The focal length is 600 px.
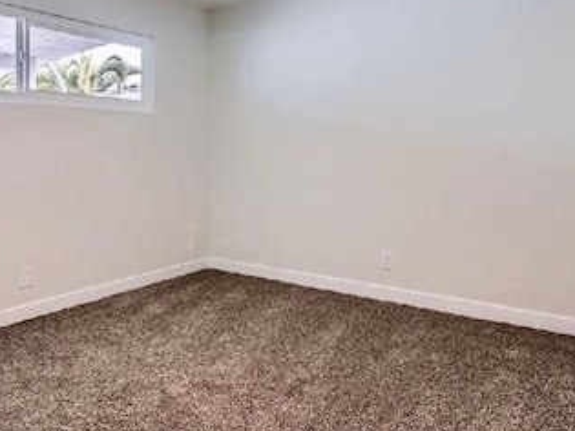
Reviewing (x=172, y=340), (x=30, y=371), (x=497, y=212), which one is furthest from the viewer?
(x=497, y=212)

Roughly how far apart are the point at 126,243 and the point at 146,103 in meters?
1.09

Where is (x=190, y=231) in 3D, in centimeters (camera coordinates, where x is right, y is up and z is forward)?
(-83, -13, 504)

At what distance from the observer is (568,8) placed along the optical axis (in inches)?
145

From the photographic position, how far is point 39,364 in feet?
9.76

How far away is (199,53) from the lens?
4.98m

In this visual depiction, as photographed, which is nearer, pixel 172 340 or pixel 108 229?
pixel 172 340

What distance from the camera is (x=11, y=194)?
3.45 metres

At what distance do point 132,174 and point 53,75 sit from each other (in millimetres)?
980

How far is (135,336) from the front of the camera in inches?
136

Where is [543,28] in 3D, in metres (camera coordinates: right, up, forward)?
(1.50, 1.13, 3.77)

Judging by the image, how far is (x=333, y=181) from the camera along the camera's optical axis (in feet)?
15.0

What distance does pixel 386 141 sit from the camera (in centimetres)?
435

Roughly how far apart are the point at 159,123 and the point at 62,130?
0.99 meters

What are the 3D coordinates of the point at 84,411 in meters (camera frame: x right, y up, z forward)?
(-0.86, -0.83, 2.54)

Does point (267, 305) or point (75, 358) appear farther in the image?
point (267, 305)

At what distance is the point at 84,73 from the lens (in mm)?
3964

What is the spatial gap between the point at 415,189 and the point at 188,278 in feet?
6.15

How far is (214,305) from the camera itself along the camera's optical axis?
4.11 metres

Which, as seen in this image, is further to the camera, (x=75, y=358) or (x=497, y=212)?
(x=497, y=212)

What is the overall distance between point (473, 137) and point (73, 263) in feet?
9.01

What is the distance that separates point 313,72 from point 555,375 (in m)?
2.51

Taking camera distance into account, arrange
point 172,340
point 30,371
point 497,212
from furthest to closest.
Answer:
point 497,212 > point 172,340 > point 30,371
